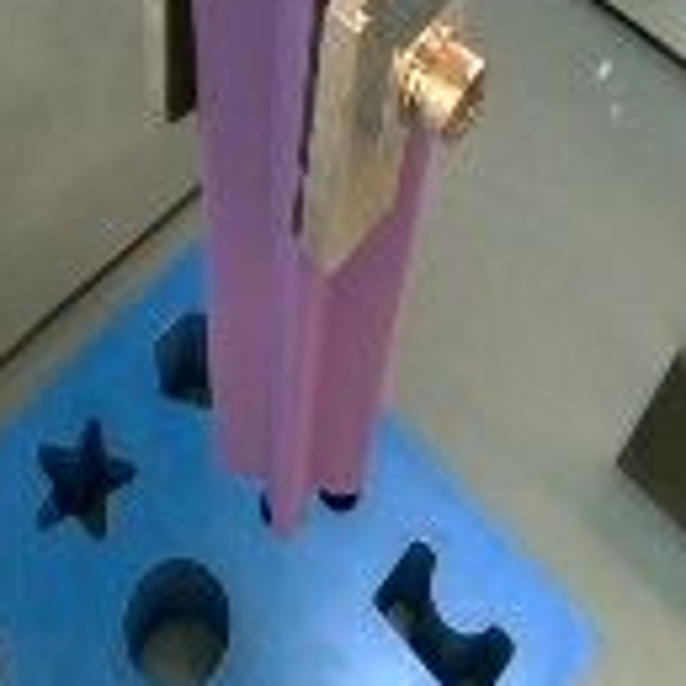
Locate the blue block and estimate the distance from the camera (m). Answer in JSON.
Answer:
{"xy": [7, 667], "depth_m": 0.316}

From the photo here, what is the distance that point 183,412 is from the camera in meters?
0.376

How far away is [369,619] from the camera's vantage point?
0.344 meters

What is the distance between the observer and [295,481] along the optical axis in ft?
0.710

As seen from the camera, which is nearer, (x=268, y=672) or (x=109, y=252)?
(x=268, y=672)

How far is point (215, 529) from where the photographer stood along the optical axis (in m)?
0.353

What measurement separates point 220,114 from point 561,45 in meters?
0.486

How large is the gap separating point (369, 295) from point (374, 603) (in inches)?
7.37

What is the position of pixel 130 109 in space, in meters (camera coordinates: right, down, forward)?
(-0.122, -0.101, 0.463)

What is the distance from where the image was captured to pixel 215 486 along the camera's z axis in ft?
1.185

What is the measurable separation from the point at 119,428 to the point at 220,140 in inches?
9.12

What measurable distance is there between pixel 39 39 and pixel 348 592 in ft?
0.886

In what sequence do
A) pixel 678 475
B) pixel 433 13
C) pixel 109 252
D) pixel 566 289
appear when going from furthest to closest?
pixel 566 289, pixel 109 252, pixel 678 475, pixel 433 13

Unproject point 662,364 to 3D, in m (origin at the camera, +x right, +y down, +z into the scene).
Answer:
(0.170, 0.008, 0.482)

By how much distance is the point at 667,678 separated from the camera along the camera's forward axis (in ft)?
1.321

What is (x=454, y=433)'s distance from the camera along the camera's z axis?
447 millimetres

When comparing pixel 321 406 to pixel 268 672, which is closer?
pixel 321 406

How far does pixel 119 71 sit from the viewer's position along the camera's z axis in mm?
457
